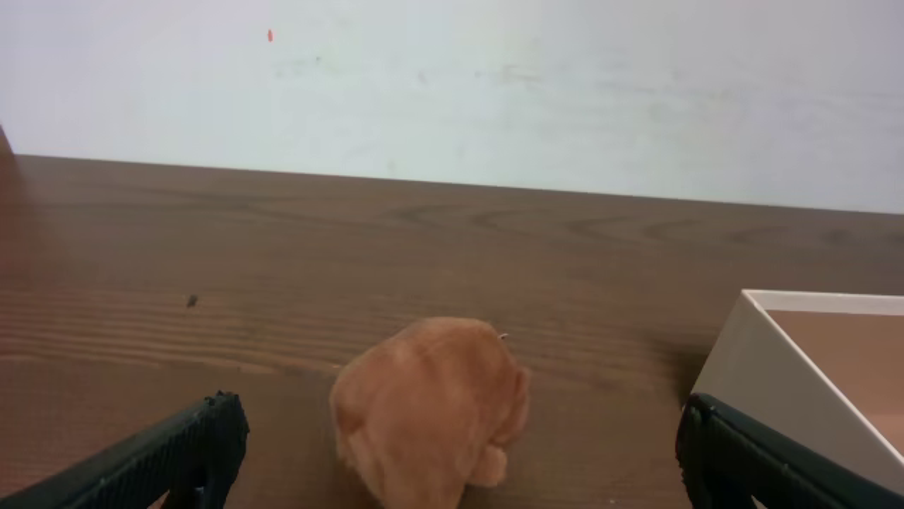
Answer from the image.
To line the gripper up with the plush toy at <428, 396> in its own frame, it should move 1.1 centimetres to the left and 8.1 centimetres down.
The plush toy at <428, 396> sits 12.3 centimetres from the gripper's fingertips.
